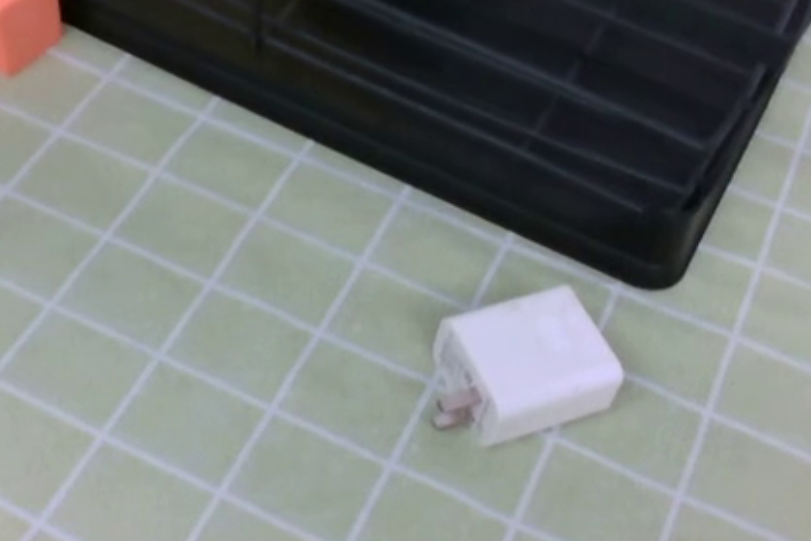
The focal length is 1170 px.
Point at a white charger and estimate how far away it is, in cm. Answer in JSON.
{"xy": [528, 367], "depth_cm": 43.8}
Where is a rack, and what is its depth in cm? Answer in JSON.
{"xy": [489, 35], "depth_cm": 55.3}
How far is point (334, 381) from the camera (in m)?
0.460
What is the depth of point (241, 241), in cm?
49.7
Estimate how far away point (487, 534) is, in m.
0.428
